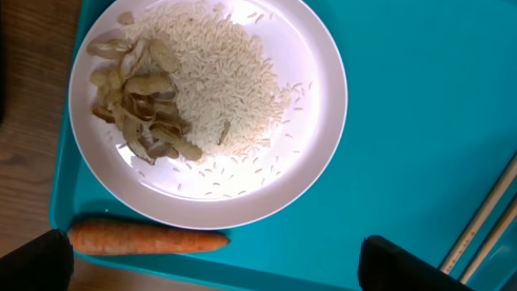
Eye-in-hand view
1. Starting from the centre of the picture, which direction leads away from the tray at pixel (437, 15), left or right?
left
2. To centre the tray at pixel (437, 15) in a zoomed-in view, which direction should the view window pan, right or left?
right
